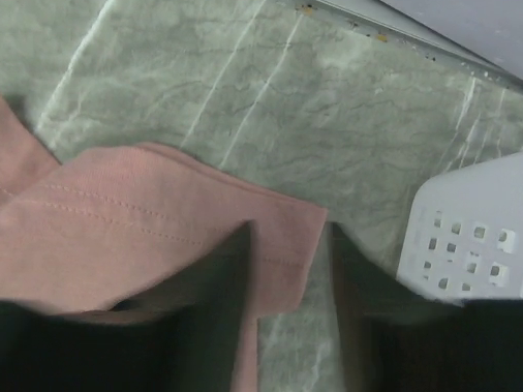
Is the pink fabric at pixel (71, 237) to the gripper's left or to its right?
Left.
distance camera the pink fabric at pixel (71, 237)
Approximately 0.130 m.
